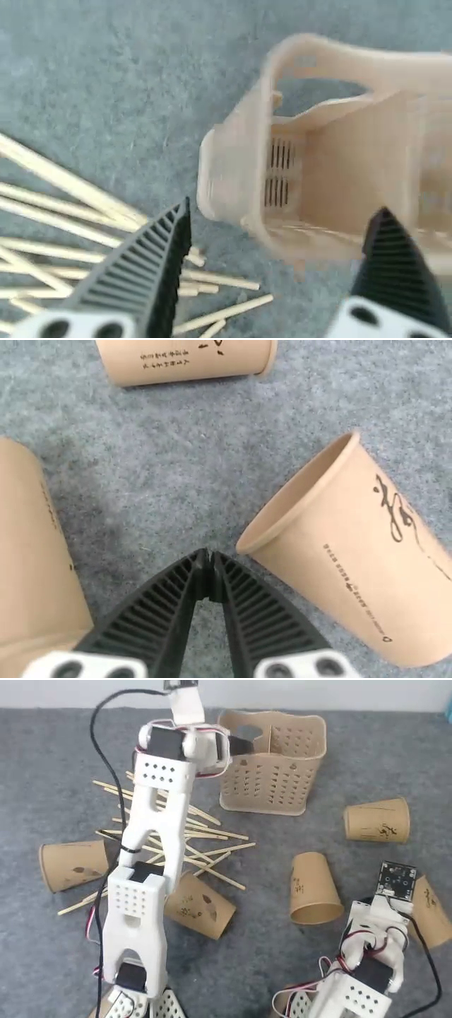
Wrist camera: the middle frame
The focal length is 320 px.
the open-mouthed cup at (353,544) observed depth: 11.5 cm
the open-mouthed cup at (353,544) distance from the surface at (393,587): 2.2 cm
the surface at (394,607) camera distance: 11.9 cm
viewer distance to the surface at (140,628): 9.0 cm
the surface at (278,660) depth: 7.4 cm
